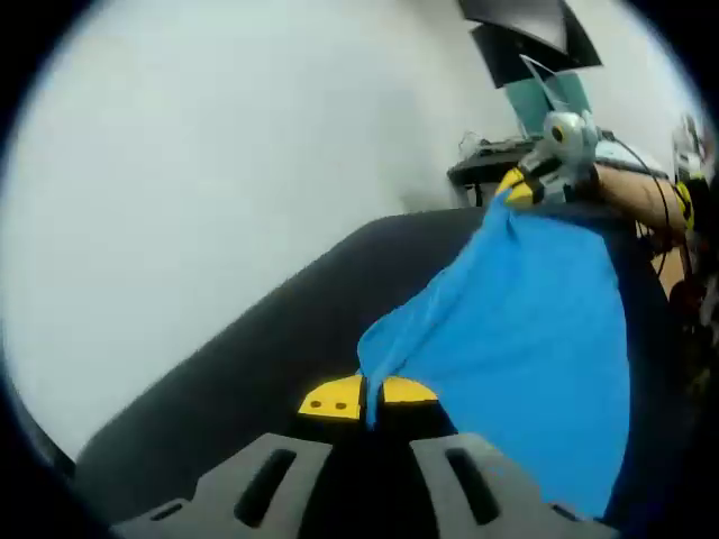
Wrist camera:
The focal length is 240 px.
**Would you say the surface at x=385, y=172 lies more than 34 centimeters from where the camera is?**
Yes

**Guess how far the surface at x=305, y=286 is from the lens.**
~47 centimeters

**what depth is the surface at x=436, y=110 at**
~105 centimeters

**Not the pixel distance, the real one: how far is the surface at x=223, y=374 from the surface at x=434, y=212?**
~57 centimeters

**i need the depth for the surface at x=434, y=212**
~58 centimeters

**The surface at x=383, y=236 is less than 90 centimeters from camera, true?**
Yes

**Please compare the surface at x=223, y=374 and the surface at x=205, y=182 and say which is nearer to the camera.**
The surface at x=223, y=374

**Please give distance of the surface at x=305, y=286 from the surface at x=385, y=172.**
~54 centimeters

